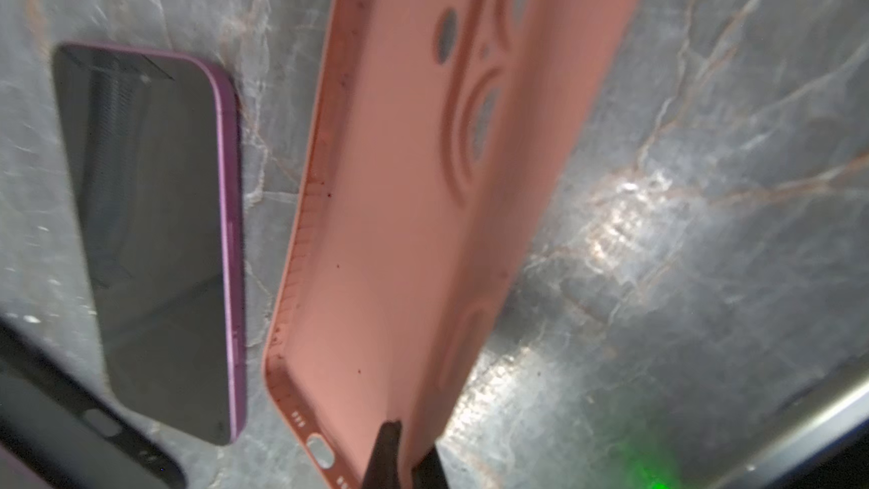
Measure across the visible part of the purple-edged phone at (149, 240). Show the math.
Actual span ≈ 15.6 cm
Edge pixels: (145, 50), (153, 419)
Apparent span = √((153 − 145)² + (419 − 50)²) = 369 px
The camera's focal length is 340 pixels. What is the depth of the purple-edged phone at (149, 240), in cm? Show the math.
Depth = focal length × actual span ÷ apparent span = 340 × 15.6 ÷ 369 = 14.4 cm
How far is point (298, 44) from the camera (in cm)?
10.5
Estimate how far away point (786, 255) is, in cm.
8.8
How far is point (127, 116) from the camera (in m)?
0.13
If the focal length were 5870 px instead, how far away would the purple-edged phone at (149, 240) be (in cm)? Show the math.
Depth = focal length × actual span ÷ apparent span = 5870 × 15.6 ÷ 369 = 248.2 cm
